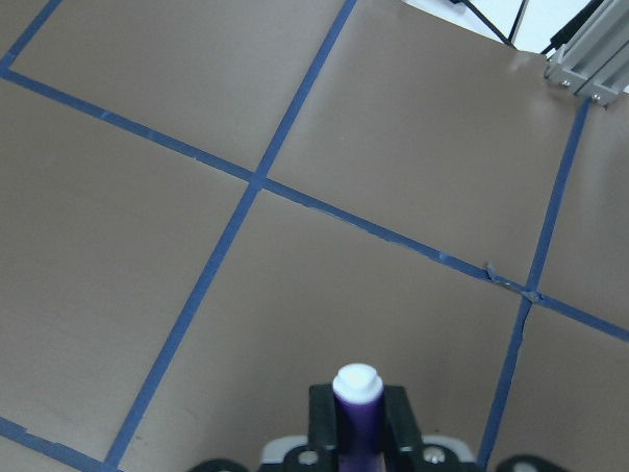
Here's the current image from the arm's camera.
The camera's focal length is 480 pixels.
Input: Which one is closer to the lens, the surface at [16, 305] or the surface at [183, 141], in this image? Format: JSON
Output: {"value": "surface at [16, 305]"}
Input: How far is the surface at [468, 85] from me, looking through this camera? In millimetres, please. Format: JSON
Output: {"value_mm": 460}
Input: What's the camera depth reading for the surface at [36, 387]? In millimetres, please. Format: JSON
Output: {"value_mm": 337}
